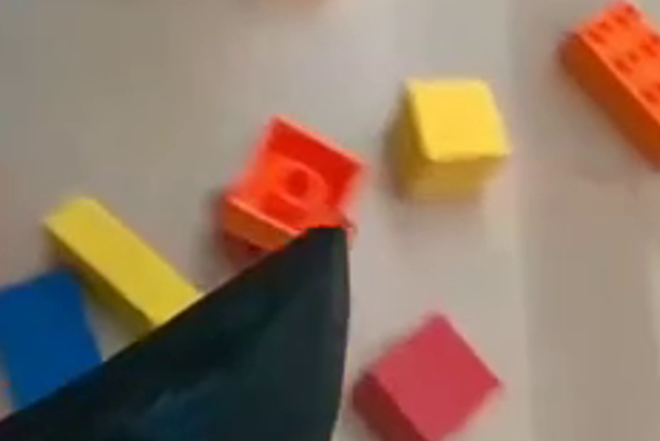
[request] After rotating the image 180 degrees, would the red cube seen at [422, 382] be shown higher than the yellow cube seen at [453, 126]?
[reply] Yes.
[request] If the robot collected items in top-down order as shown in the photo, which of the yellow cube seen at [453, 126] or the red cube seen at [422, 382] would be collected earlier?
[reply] The yellow cube.
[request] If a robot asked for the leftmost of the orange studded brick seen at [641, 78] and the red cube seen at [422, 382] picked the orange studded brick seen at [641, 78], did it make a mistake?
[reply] Yes.
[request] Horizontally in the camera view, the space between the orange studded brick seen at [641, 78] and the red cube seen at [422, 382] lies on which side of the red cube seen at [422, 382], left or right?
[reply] Right.
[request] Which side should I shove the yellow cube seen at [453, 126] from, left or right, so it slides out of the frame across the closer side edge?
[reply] Left.
